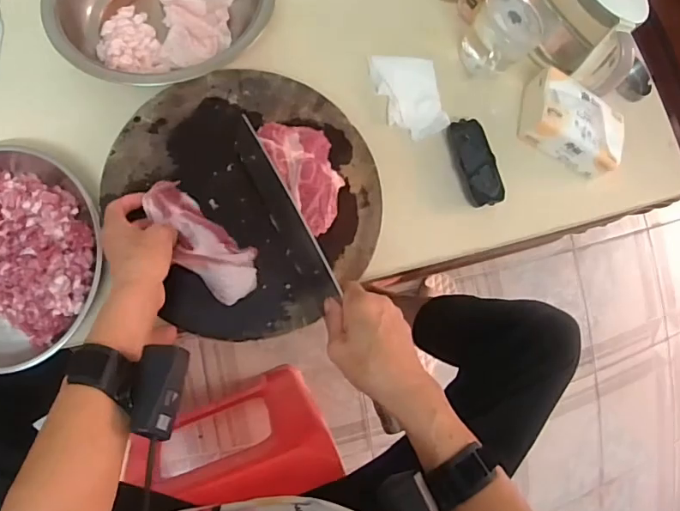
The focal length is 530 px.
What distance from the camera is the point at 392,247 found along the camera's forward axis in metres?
0.667

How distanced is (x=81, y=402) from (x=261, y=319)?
0.800 feet

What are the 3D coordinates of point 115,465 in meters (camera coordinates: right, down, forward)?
(-0.155, 0.153, 0.333)

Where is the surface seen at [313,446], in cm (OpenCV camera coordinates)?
(-2.5, 22.5, 60.0)

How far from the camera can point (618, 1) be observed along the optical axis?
58.9cm

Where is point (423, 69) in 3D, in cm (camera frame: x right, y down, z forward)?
(12.5, -25.3, 69.8)

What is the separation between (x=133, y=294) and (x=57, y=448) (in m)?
0.153

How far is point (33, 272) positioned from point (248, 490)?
343 millimetres

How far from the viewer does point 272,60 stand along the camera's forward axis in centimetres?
68.7

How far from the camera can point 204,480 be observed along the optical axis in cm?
56.6

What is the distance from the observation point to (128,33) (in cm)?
59.9

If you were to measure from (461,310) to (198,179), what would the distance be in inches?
14.08

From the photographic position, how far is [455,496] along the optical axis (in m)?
0.383

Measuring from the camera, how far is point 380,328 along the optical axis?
17.46 inches

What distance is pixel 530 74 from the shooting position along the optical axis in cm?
76.3

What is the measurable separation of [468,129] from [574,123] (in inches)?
6.22

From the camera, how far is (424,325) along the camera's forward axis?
711mm
